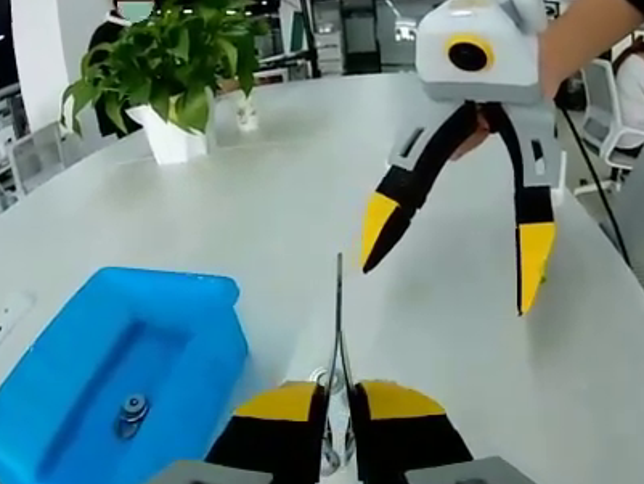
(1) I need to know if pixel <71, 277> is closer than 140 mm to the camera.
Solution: No
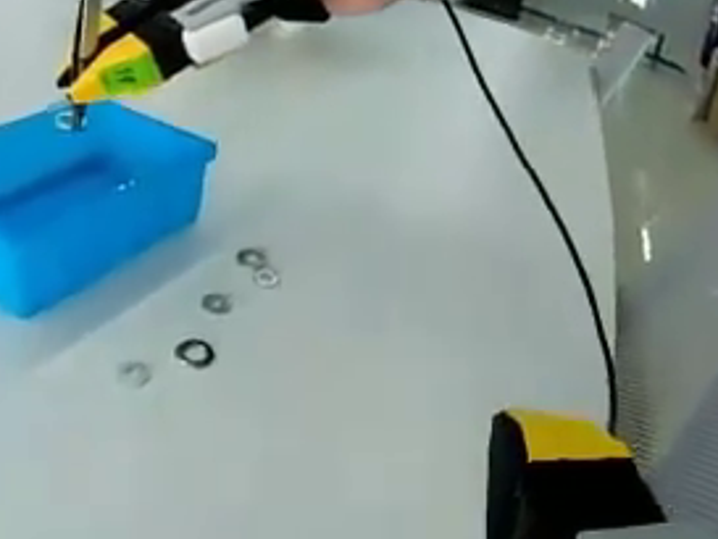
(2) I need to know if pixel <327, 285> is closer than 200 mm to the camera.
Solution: No
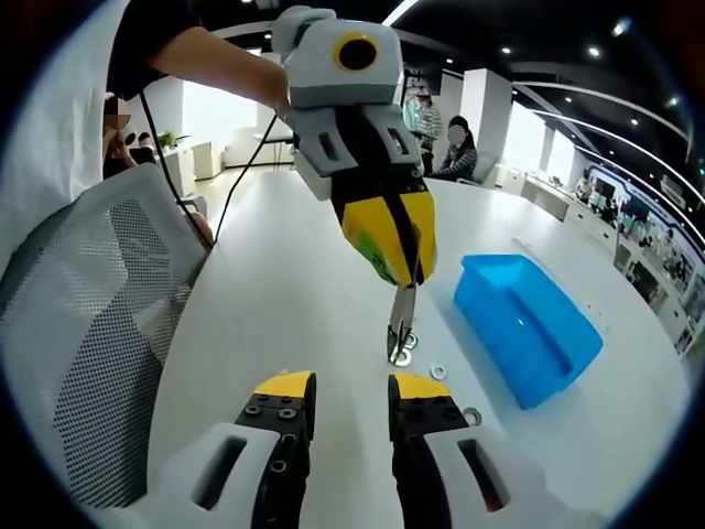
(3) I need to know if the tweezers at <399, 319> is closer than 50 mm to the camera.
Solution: No
